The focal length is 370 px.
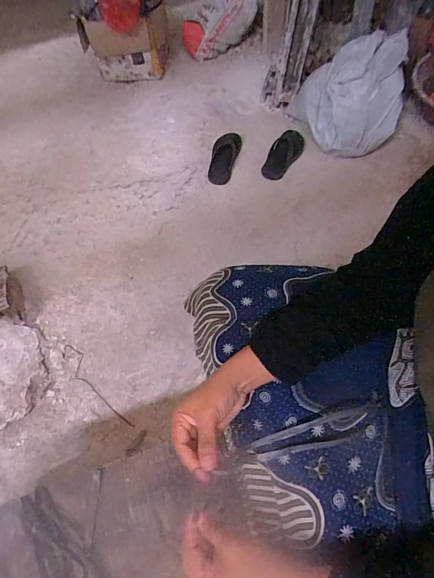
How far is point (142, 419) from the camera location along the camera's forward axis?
1164 mm

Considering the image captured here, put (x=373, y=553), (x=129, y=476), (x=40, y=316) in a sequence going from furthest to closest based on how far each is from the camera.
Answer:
(x=40, y=316), (x=129, y=476), (x=373, y=553)

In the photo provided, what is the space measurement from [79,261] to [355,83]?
1269 millimetres

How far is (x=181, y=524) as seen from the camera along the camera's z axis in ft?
1.787

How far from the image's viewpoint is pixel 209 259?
137.9 centimetres

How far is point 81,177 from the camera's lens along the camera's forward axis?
1647 mm

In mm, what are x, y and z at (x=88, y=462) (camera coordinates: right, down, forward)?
(-388, 523, 1116)

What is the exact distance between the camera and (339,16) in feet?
5.201

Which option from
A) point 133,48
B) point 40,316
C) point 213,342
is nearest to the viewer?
point 213,342

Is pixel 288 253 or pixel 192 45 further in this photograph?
pixel 192 45

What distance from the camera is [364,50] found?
1.411m

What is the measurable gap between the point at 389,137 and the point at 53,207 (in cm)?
140.0

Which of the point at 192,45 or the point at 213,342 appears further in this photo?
the point at 192,45

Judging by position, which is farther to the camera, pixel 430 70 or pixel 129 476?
pixel 430 70

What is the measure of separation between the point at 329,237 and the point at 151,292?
26.67 inches

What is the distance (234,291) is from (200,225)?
3.183 ft

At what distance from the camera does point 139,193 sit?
1554mm

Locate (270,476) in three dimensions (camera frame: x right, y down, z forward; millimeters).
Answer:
(62, 216, 427)

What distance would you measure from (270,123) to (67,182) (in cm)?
93.8

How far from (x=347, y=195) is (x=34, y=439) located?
1363 mm

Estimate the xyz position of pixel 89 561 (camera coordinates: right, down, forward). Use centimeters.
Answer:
(-18.4, 39.3, 53.3)

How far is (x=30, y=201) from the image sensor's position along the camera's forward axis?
63.83 inches

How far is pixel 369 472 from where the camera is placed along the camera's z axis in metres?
0.420
